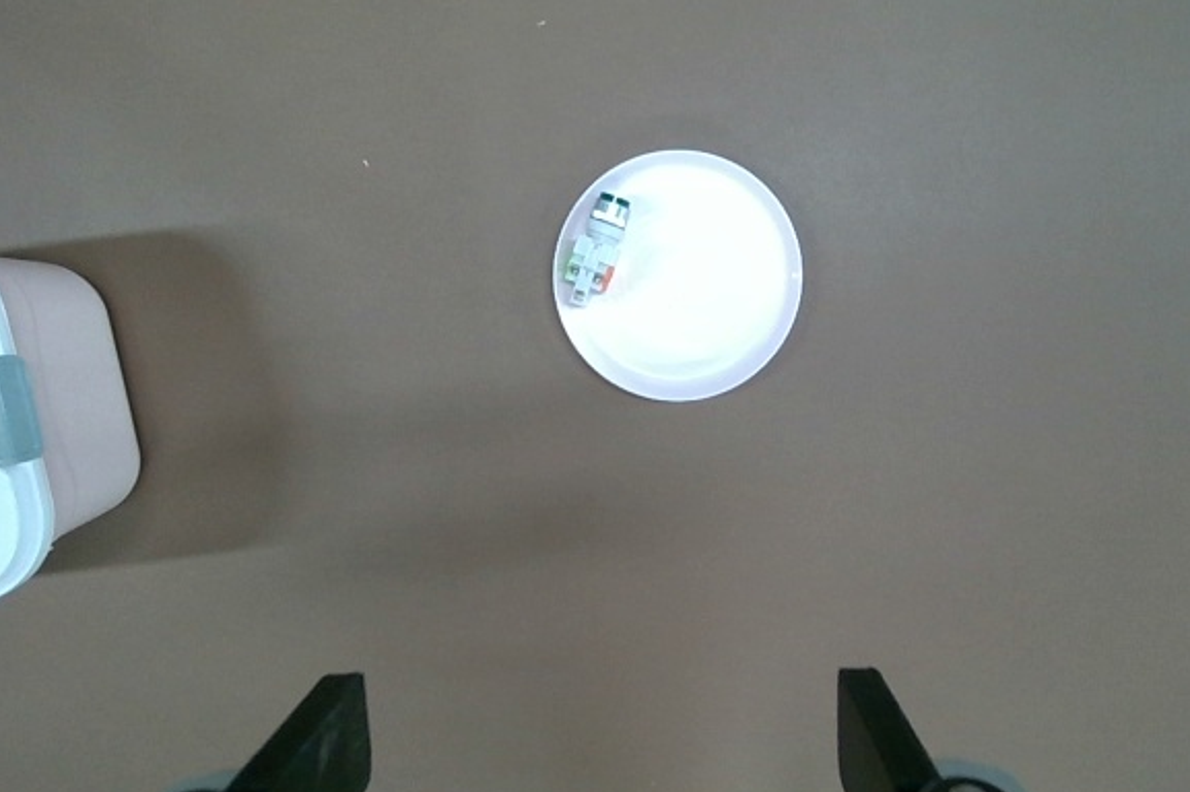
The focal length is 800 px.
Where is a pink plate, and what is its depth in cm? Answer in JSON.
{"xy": [714, 310], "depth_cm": 60.6}
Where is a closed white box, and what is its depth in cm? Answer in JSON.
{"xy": [34, 413], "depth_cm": 48.5}
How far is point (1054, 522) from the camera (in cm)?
63.0
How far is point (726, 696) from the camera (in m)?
0.656
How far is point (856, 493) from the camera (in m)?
0.629
